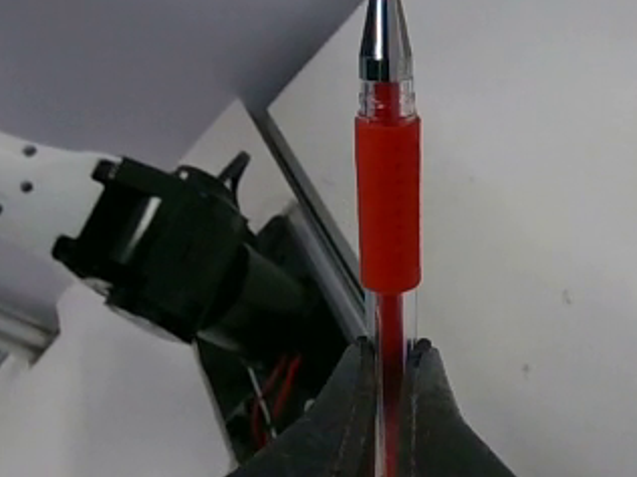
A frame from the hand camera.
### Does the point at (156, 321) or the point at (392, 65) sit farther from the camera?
The point at (156, 321) sits farther back.

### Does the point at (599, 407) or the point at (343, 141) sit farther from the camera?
The point at (343, 141) sits farther back.

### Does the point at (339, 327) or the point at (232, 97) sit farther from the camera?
The point at (232, 97) sits farther back.

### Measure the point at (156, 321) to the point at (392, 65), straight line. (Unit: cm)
I'd say 33.3 centimeters.

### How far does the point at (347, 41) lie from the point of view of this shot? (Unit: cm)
The camera is 67.3 centimeters from the point at (347, 41).

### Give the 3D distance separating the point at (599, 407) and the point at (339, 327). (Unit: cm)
Around 18.4 centimeters.

